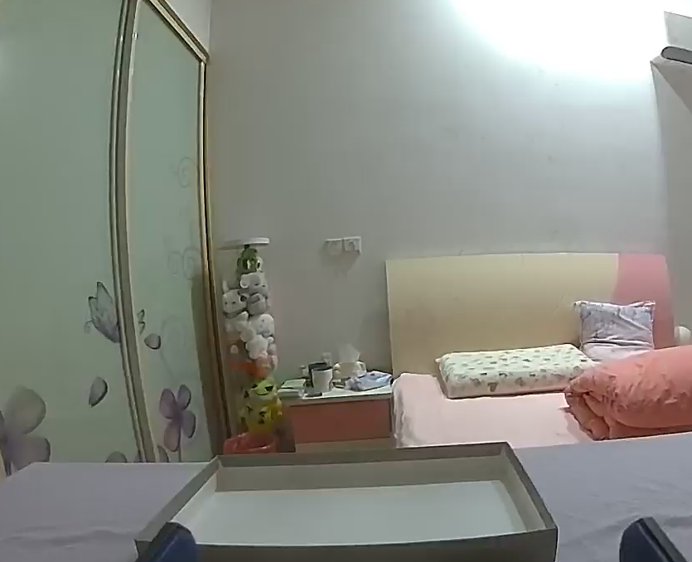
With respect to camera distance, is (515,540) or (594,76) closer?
(515,540)

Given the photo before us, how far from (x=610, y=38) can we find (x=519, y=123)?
827 mm

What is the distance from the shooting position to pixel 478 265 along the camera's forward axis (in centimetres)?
235.7

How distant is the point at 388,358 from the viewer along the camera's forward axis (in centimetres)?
243.8

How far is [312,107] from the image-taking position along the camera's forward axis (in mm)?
2499

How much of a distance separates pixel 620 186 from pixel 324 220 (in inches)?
59.85

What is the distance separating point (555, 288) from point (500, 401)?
78.5cm

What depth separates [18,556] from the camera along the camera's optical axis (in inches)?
14.13

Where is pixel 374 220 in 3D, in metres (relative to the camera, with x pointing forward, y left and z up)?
(2.461, -0.131, 0.296)

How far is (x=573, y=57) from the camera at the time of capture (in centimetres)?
238.1

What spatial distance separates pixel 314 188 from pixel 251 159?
36.6cm

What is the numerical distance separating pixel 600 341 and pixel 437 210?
995 mm

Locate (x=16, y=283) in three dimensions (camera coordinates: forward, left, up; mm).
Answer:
(1109, 841, 41)

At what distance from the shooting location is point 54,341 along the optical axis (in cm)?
125.5

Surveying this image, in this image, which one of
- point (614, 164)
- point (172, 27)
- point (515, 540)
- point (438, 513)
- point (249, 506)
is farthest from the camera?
point (614, 164)

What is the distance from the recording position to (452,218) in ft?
7.96

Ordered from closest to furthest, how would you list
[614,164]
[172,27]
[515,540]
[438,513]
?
[515,540] → [438,513] → [172,27] → [614,164]

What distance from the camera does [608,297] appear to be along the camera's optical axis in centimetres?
227.0

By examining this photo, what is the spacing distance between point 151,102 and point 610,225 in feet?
7.28

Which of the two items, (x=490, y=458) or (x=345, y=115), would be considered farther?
(x=345, y=115)

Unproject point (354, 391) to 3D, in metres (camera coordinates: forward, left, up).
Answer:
(2.156, -0.033, -0.473)

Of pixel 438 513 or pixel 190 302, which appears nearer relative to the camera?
pixel 438 513

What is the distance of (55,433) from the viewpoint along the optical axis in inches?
46.79
